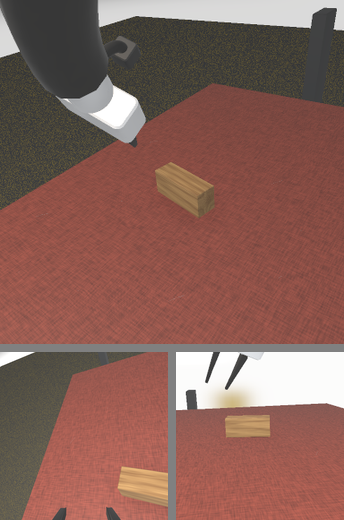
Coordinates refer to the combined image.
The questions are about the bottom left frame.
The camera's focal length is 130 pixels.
<question>How far from the camera would you say the block at (x=163, y=488) is, in millimetres? No need to be exact.</question>
<answer>roughly 184 mm</answer>
<question>distance from camera to the spot at pixel (x=32, y=513), in millimetres? No need to be exact.</question>
<answer>roughly 290 mm</answer>
<question>Does the spot at pixel (x=156, y=352) lie beyond 300 mm of the camera?</question>
<answer>yes</answer>
<question>farther from camera: the spot at pixel (x=72, y=470) or the spot at pixel (x=151, y=358)?</question>
<answer>the spot at pixel (x=151, y=358)</answer>
<question>From where this photo was taken, how far away is the spot at pixel (x=60, y=398), in millimetres? No need to be exact.</question>
<answer>roughly 2083 mm</answer>
<question>Depth of the spot at pixel (x=115, y=361) from the viewer, in millimetres? No need to be exact.</question>
<answer>roughly 2154 mm</answer>
<question>Estimate depth: the spot at pixel (x=34, y=451). Answer in millimetres. No need to be exact.</question>
<answer>roughly 1591 mm</answer>
<question>How far would I have to move to get from the block at (x=163, y=488) to the spot at pixel (x=151, y=358) in a straight line, in millimetres? No need to be exact.</question>
<answer>roughly 461 mm</answer>
